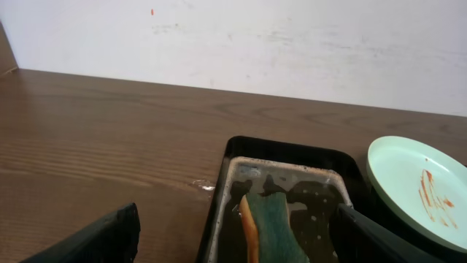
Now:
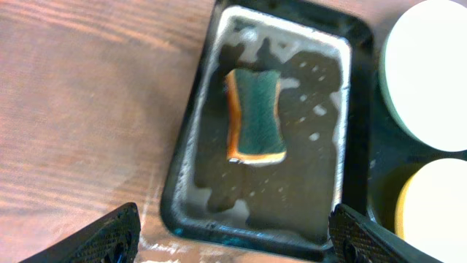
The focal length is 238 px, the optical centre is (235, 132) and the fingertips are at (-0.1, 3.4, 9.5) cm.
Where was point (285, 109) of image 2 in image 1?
[300, 229]
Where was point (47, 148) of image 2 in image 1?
out of view
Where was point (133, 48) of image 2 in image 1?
[158, 190]
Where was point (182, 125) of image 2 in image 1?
[200, 248]
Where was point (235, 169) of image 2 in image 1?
out of view
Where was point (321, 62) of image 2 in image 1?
[320, 188]
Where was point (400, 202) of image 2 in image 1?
out of view
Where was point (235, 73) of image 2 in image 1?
[246, 197]
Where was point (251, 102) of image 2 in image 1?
[265, 220]
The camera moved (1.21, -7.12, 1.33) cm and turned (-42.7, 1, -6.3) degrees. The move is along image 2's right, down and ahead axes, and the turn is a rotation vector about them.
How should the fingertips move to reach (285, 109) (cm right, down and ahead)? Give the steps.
Match in image 1: (300, 229)
Lens distortion: small
Without the rotation = (300, 229) rotated by (42.7, -1, 6.3) degrees = (293, 50)
Parallax in y = 50 − 109 = -59 px
Pixels from centre = 50 − 132 = -82 px
Depth = (focal length × move down − pixels from centre × move ahead) / parallax = (238 × (-7.12) − (-82) × 1.33) / (-59) = (-1694.56 − (-109.06)) / (-59) = -1585.5 / (-59) = 26.9 cm
Right of the camera = (x − centre x) × depth / focal length = (285 − 235) × 26.9 / 238 = 5.7 cm
Down from the camera = (y − centre y) × depth / focal length = (109 − 132) × 26.9 / 238 = -2.6 cm
From the fingertips = (right, down, depth) − fingertips = (5.7, -2.6, 26.9) − (-0.1, 3.4, 9.5) = (5.8, -6.0, 17.4) cm
Is that point where the fingertips would close? no
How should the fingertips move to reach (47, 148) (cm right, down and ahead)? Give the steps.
Match in image 1: out of view, so can't triangulate
Depth ≈ 22.2 cm
Right of the camera ≈ -17.9 cm
Down from the camera ≈ 1.6 cm
From the fingertips = (right, down, depth) − fingertips = (-17.9, 1.6, 22.2) − (-0.1, 3.4, 9.5) = (-17.8, -1.8, 12.7) cm
Is that point where the fingertips would close? no
